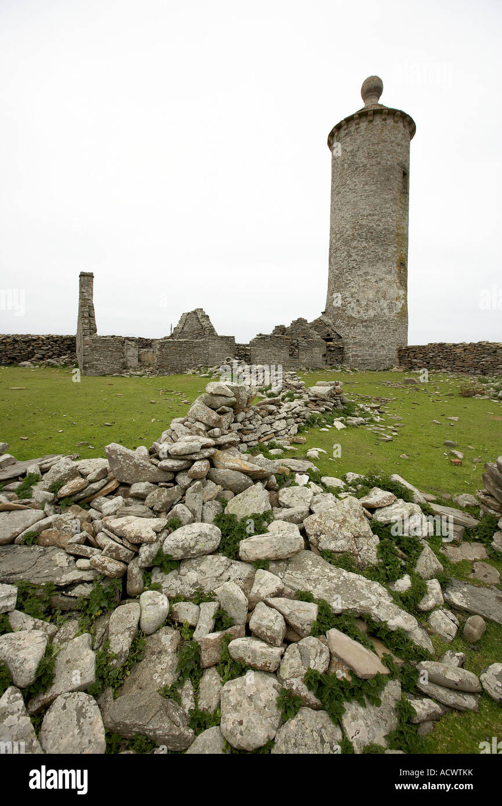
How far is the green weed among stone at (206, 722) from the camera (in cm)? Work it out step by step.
Opposite edges: (189, 721), (220, 721)
Actual size ≈ 25.5 cm
Size in pixels = 220 - 189 = 31 px
Focal length ≈ 350 px
Distance = focal length · actual size / size in pixels = 350 · 25.5 / 31 = 287.9 cm
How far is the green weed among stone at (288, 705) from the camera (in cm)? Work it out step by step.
Opposite edges: (283, 687), (283, 723)
Actual size ≈ 29.7 cm
Size in pixels = 723 - 687 = 36 px
Distance = focal length · actual size / size in pixels = 350 · 29.7 / 36 = 288.8 cm
